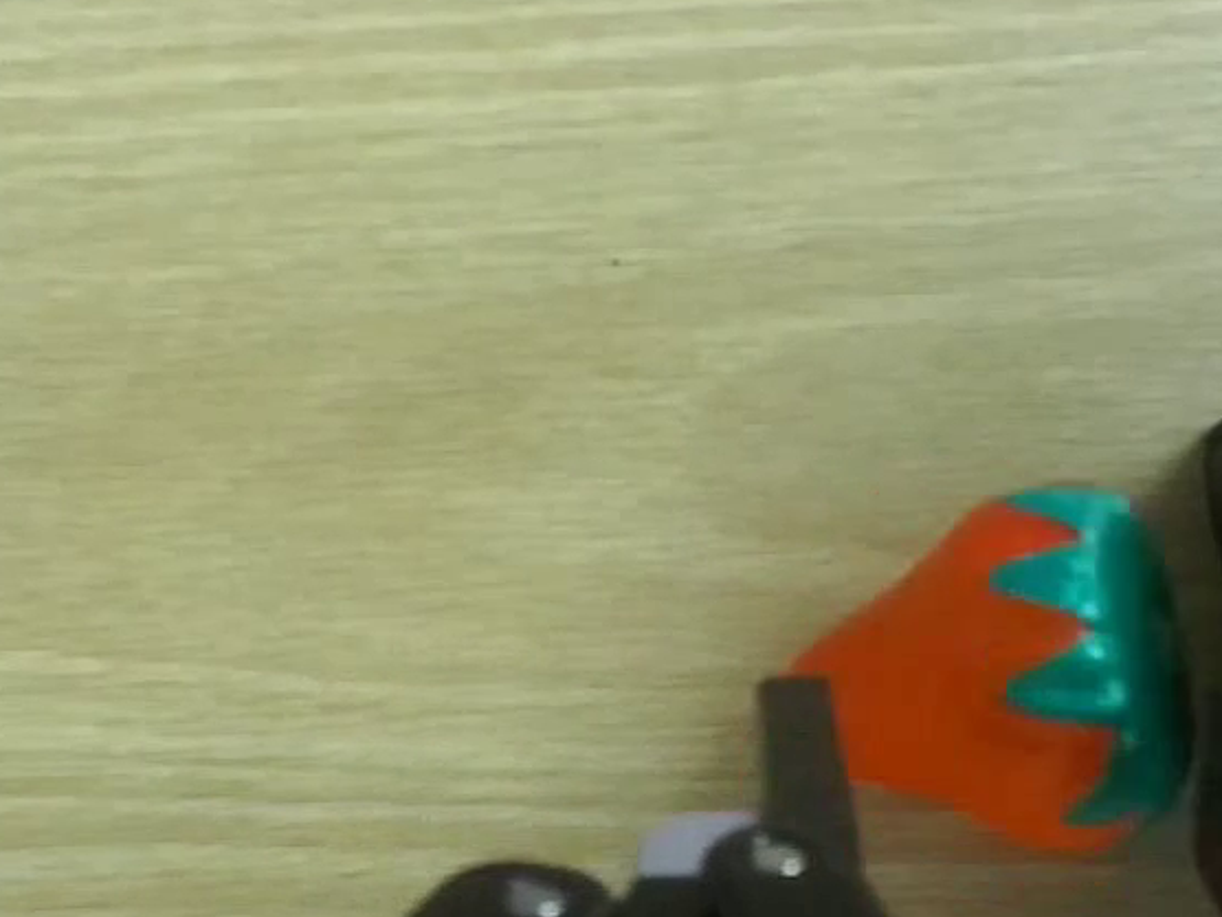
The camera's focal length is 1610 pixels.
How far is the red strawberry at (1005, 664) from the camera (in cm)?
19.3
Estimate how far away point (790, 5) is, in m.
0.224
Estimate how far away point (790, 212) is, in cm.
22.3
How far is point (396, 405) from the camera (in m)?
0.220
